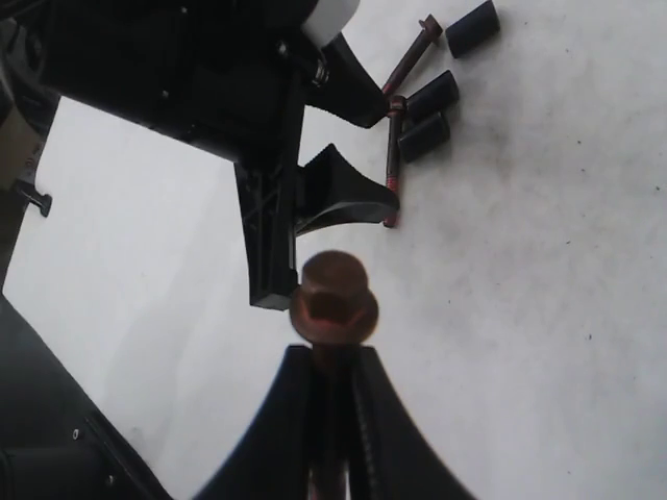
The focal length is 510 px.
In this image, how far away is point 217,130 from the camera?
21.9 cm

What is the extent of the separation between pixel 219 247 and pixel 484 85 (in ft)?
0.803

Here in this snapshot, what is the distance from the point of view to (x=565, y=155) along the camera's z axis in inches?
11.41

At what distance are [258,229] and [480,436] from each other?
0.170m

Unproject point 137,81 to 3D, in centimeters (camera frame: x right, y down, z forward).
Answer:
(-7.8, -5.6, 20.0)

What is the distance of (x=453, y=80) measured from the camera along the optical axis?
1.100 feet

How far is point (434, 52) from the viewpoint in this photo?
14.11 inches

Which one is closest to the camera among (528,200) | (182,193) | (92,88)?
(92,88)

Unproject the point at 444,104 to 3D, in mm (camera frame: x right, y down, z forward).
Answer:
(71, -82, 342)

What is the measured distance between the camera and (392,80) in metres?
0.363

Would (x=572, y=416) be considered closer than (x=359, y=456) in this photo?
No

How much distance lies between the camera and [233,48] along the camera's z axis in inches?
8.37

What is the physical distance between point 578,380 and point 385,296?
121mm

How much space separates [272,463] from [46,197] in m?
0.629

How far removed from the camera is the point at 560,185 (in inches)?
11.32

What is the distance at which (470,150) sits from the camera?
330 mm

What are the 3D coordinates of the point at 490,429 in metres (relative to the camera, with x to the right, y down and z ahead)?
(0.083, 0.111, 0.284)

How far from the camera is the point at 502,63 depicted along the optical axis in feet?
1.076

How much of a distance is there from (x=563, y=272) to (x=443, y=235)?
0.247 feet

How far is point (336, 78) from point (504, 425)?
21.1cm

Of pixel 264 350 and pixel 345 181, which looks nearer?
pixel 345 181

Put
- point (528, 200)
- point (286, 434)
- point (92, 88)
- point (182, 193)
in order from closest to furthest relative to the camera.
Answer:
point (286, 434)
point (92, 88)
point (528, 200)
point (182, 193)

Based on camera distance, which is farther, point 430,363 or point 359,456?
point 430,363
